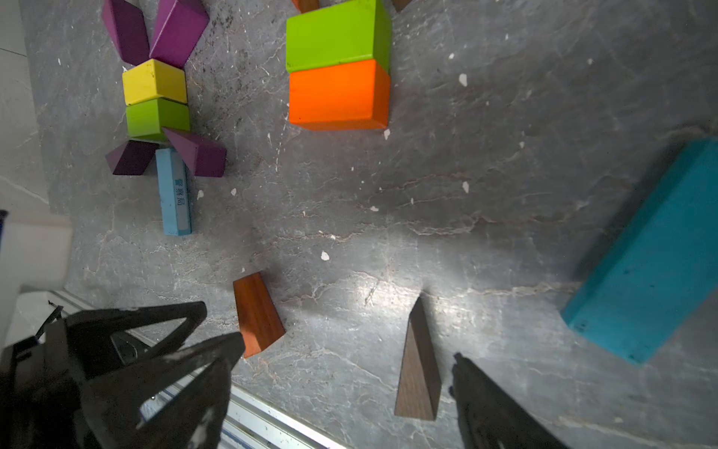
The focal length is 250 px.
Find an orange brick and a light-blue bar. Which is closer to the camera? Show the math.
Orange brick: pixel (337, 95), depth ≈ 14.9 cm
Light-blue bar: pixel (175, 191), depth ≈ 26.5 cm
Depths: 14.9 < 26.5
Closer: orange brick
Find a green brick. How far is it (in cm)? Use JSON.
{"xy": [337, 34], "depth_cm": 14.4}
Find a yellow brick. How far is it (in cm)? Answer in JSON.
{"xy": [154, 80], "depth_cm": 23.0}
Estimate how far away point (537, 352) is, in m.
0.14
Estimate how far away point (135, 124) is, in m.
0.25
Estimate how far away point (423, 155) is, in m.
0.16
